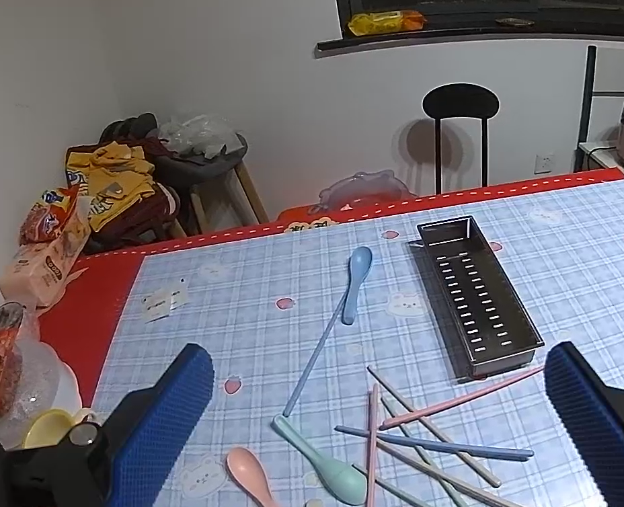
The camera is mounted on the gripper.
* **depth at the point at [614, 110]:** 134.8cm
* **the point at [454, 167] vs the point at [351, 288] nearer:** the point at [351, 288]
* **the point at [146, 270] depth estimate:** 78.6cm
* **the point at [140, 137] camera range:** 119.4cm
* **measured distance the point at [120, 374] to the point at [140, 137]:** 84.8cm
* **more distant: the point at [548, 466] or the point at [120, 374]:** the point at [120, 374]
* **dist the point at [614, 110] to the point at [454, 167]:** 78.7cm
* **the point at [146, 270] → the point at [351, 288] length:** 42.7cm
